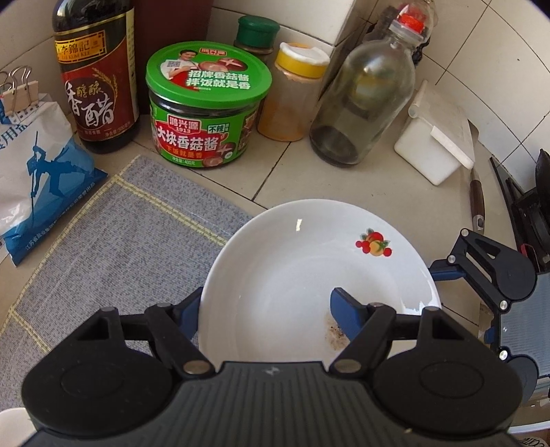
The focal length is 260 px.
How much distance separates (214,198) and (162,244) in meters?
0.056

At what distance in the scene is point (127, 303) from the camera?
0.146 meters

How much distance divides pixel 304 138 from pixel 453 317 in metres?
0.254

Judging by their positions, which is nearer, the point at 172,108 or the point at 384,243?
the point at 172,108

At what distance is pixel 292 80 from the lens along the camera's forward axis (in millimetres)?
199

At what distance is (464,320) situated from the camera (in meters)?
0.214

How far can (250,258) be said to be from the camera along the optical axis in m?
0.154

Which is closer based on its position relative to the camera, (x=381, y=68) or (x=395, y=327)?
(x=395, y=327)

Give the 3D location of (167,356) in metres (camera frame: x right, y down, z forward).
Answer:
(-0.031, 0.037, 0.063)

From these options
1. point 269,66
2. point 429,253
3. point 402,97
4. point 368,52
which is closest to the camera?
point 368,52

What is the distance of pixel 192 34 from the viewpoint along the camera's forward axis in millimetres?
195

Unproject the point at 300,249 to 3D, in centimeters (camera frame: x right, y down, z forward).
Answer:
(1.8, 1.3, 17.3)

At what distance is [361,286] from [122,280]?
16.8cm

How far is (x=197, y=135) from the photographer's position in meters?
0.177

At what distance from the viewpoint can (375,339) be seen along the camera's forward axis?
7.1 centimetres

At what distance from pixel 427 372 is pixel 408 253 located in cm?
13.7

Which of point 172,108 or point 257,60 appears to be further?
point 257,60

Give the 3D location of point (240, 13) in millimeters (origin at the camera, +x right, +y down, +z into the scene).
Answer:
(-36, -232, 201)

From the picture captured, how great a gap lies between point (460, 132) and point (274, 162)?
276 mm

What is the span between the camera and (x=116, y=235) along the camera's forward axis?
16.4 cm

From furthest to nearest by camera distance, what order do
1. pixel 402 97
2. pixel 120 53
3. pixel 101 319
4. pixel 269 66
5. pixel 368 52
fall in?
pixel 269 66, pixel 402 97, pixel 368 52, pixel 120 53, pixel 101 319

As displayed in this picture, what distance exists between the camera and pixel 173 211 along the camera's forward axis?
186 mm

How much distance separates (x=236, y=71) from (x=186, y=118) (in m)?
0.057
